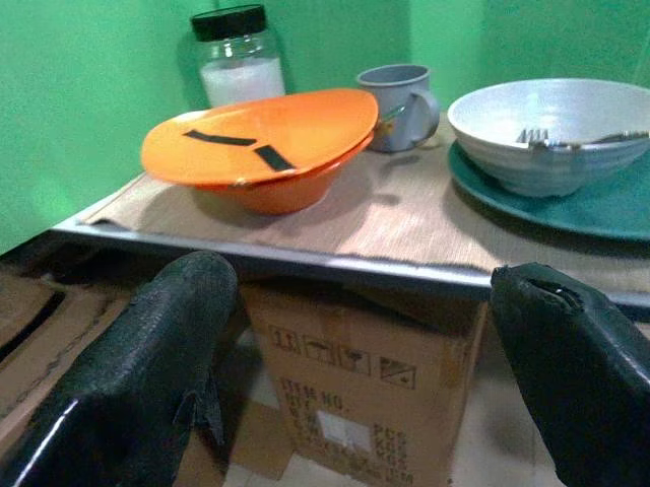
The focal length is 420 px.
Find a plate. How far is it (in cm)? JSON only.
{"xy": [271, 139], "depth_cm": 39.2}
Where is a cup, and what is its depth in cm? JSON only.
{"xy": [409, 111], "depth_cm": 42.7}
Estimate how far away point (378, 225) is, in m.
0.348
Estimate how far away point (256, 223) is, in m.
0.381
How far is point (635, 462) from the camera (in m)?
0.060
